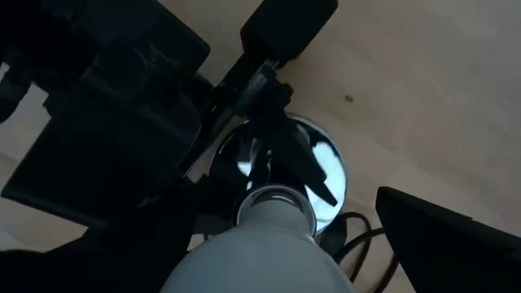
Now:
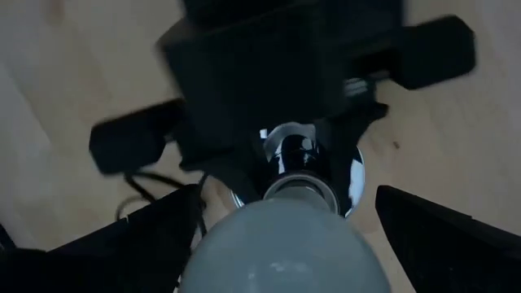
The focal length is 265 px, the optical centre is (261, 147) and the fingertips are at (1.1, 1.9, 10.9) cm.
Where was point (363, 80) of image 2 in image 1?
[260, 74]
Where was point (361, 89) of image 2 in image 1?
[263, 80]
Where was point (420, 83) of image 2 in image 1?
[296, 49]
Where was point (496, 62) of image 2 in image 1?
out of view
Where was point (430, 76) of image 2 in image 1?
[299, 38]
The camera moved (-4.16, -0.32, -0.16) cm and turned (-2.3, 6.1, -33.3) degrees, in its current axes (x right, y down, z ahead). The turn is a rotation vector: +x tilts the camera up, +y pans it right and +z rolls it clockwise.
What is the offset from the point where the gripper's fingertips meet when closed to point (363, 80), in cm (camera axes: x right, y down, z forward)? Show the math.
Match in image 1: (260, 74)
Lens distortion: small
Without the rotation = (260, 74) rotated by (2.3, -6.1, 33.3) degrees = (277, 67)
Parallax in x = 277 - 363 = -86 px
Pixels from centre = 277 - 261 = 16 px
Depth = (focal length × move right - pixels from centre × move ahead) / parallax = (265 × (-4.16) - 16 × (-0.16)) / (-86) = (-1102.4 - (-2.56)) / (-86) = -1099.84 / (-86) = 12.8 cm
Right of the camera = (x - centre x) × depth / focal length = (363 - 261) × 12.8 / 265 = 4.9 cm
Down from the camera = (y - centre y) × depth / focal length = (80 - 147) × 12.8 / 265 = -3.2 cm
Offset = (right, down, depth) - fingertips = (4.9, -3.2, 12.8) - (1.1, 1.9, 10.9) = (3.8, -5.1, 1.9) cm
If I closed now, would that point be between the fingertips? no
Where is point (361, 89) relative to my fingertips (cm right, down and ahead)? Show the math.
Match in image 1: (263, 80)
Lens distortion: small
Without the rotation = (263, 80) rotated by (2.3, -6.1, 33.3) degrees = (276, 74)
Parallax in x = 276 - 361 = -85 px
Pixels from centre = 276 - 261 = 15 px
Depth = (focal length × move right - pixels from centre × move ahead) / parallax = (265 × (-4.16) - 15 × (-0.16)) / (-85) = (-1102.4 - (-2.4)) / (-85) = -1100 / (-85) = 12.9 cm
Right of the camera = (x - centre x) × depth / focal length = (361 - 261) × 12.9 / 265 = 4.9 cm
Down from the camera = (y - centre y) × depth / focal length = (89 - 147) × 12.9 / 265 = -2.8 cm
Offset = (right, down, depth) - fingertips = (4.9, -2.8, 12.9) - (1.1, 1.9, 10.9) = (3.8, -4.7, 2.0) cm
If I closed now, would that point be between the fingertips? no
